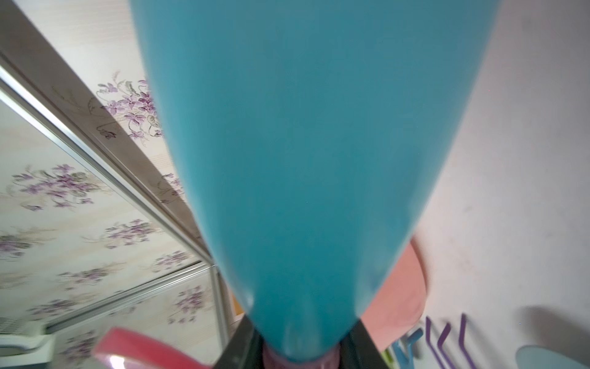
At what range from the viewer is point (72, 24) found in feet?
0.825

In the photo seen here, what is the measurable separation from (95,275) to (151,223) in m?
0.295

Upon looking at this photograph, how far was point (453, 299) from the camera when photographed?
19.6 cm

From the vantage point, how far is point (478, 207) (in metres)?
0.151

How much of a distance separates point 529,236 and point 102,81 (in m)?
0.496

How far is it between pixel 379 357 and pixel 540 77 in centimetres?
14.5

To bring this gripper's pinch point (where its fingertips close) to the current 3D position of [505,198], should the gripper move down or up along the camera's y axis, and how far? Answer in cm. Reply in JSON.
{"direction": "up", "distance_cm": 4.2}

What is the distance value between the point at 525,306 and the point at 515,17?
167 millimetres

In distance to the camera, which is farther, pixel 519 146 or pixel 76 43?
pixel 76 43

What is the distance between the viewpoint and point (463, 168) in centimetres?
15.3

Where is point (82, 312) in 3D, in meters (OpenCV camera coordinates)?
(-0.767, 0.430, 0.739)

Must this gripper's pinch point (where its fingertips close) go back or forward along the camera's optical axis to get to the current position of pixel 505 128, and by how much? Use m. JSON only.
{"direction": "forward", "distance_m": 0.028}

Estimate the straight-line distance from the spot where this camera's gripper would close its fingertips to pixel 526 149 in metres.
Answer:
0.148

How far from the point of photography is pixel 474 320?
18.1 cm

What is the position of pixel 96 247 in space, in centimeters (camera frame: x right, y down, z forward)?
(-55.1, 16.6, 56.8)

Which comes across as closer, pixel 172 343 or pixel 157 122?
pixel 157 122

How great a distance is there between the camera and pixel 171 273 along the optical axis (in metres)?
0.816

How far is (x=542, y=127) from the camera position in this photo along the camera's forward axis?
108mm

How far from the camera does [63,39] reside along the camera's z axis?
0.850 feet

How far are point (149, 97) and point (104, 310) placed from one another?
82.5cm

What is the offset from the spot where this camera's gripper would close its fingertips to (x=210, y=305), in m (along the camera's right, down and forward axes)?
(-0.323, 0.374, 0.675)

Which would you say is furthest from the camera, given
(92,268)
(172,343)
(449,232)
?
(172,343)

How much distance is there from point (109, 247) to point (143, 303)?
0.996 ft

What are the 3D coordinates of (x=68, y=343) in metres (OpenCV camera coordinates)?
(-0.773, 0.503, 0.700)

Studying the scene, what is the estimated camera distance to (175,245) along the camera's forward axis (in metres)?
0.713

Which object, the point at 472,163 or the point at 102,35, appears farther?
the point at 102,35

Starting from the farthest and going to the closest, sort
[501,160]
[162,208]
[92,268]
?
[92,268] → [162,208] → [501,160]
